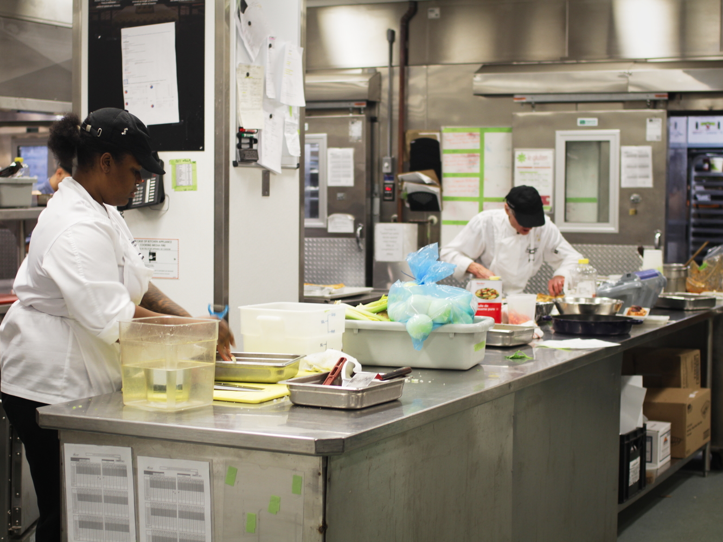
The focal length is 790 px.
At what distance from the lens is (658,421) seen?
13.9 ft

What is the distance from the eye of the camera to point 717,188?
8.16 metres

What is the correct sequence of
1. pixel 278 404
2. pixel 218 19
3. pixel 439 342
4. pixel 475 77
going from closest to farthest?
pixel 278 404, pixel 439 342, pixel 218 19, pixel 475 77

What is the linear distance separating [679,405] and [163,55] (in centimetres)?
320

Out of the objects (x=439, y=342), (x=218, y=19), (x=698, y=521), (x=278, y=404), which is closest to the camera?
(x=278, y=404)

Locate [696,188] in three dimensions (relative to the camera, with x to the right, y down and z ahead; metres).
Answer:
(3.40, -0.83, 8.05)

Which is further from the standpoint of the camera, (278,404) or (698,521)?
(698,521)

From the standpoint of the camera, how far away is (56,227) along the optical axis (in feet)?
6.65

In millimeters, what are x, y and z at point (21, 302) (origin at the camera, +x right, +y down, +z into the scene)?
(-945, 88, 2167)

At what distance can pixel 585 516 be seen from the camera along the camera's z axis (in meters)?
3.17

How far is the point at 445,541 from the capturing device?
2193 millimetres

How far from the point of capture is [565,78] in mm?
6477

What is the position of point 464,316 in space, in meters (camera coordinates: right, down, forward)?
(0.33, 0.15, 2.56)

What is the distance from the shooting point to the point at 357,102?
705cm

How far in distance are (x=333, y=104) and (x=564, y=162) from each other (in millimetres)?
2098

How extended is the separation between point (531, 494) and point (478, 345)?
0.56 meters

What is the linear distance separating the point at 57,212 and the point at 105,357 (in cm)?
43

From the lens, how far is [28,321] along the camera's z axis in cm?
215

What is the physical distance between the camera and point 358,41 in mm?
7368

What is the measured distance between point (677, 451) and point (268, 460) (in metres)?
3.30

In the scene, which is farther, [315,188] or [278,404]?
[315,188]

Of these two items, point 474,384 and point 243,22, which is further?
point 243,22

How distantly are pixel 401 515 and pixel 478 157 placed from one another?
17.6 feet
